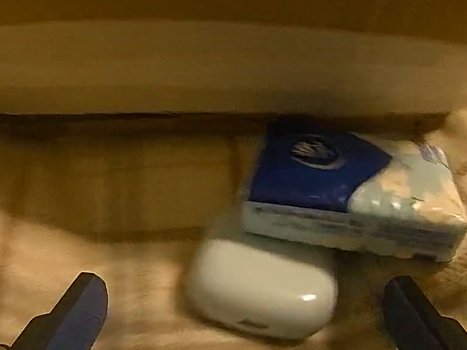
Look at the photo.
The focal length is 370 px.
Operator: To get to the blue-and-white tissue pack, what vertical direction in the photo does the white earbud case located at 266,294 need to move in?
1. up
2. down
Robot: 1.
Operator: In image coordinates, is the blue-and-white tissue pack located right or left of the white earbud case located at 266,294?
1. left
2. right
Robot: 2.
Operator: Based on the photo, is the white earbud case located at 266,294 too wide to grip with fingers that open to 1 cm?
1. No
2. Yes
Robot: 2.
